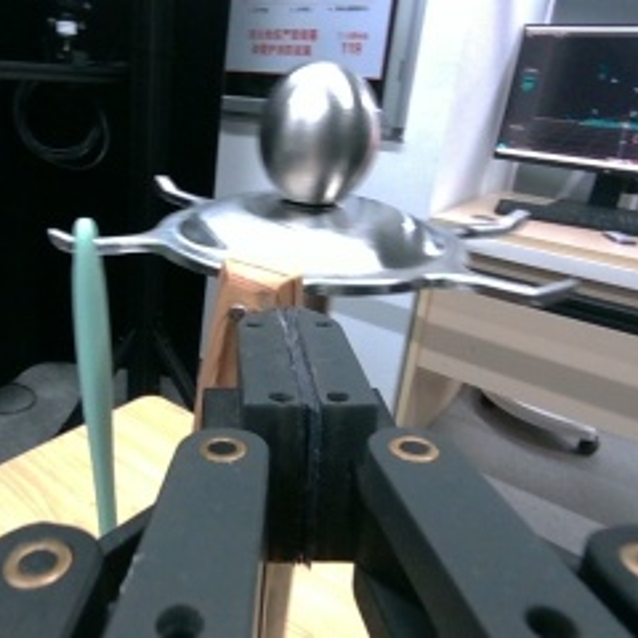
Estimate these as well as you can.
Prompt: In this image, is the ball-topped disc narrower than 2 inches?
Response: yes

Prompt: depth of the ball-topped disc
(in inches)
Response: 5.5

